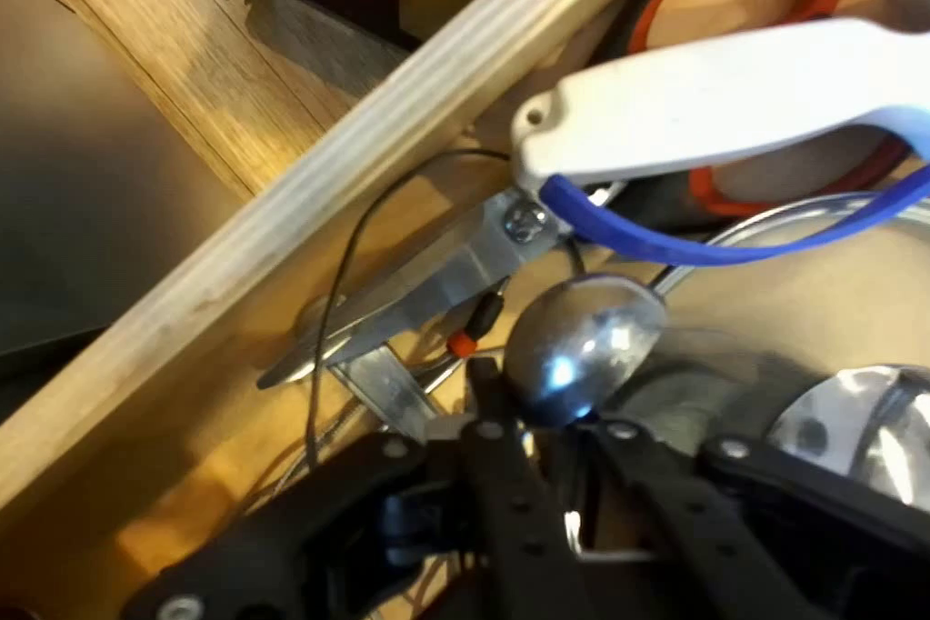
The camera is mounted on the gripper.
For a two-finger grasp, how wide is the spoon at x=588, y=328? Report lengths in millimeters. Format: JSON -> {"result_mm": 25}
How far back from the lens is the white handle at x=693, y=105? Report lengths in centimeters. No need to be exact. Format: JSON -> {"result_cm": 17}
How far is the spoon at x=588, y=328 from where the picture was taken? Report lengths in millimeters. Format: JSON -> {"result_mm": 133}
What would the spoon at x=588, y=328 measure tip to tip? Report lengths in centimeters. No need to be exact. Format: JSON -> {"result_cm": 3}
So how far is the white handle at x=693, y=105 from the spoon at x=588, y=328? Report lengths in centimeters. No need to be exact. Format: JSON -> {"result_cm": 8}
